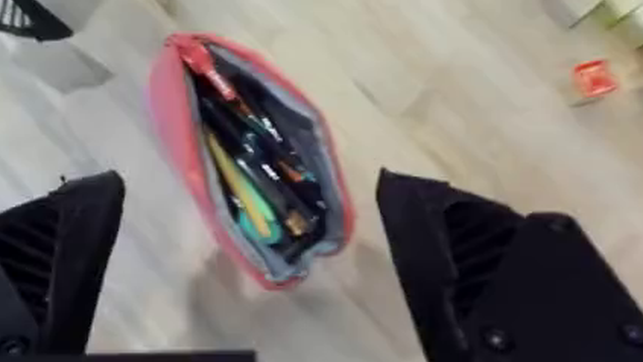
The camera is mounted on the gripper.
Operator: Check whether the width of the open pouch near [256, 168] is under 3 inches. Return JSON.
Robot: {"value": false}
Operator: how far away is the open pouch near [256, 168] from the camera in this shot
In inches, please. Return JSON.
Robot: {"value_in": 18}
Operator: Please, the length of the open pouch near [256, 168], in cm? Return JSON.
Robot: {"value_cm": 21}
